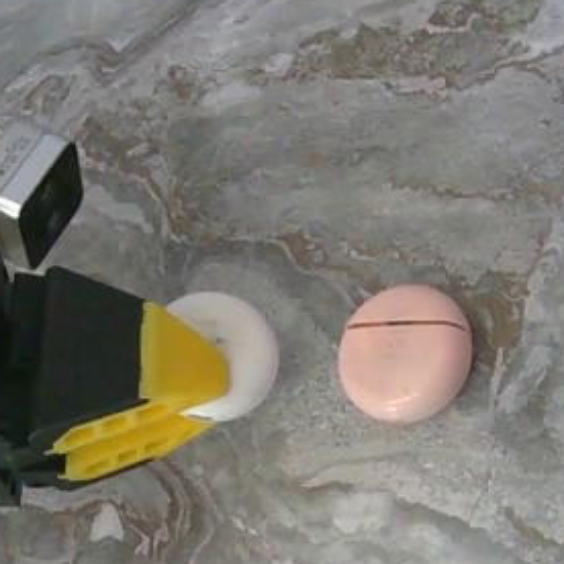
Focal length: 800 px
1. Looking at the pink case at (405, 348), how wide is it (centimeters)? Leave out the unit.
4.9
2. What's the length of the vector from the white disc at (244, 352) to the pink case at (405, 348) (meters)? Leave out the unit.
0.058
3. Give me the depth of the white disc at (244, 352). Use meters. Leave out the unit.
0.290
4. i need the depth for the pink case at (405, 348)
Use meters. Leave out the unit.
0.276
